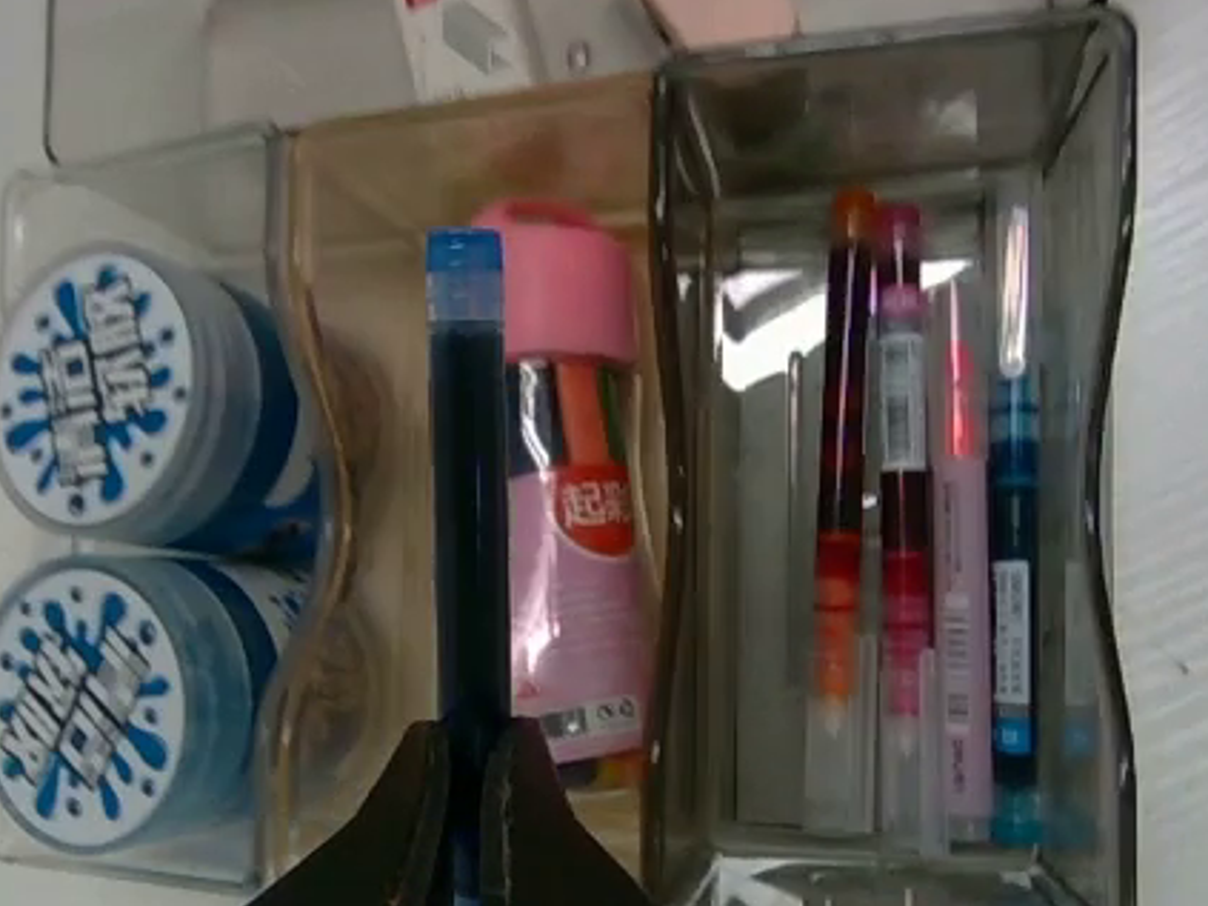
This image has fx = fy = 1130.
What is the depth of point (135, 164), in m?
0.249
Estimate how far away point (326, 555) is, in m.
0.249
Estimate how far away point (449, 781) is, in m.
0.119
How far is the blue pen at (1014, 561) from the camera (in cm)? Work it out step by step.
Physical size: about 13.6 cm
Opposite edges: (1012, 207), (1016, 844)
Size in pixels = sqrt((1016 - 1012)^2 + (844 - 207)^2) = 637 px
Distance = focal length * physical size / size in pixels = 1130 * 13.6 / 637 = 24.1 cm
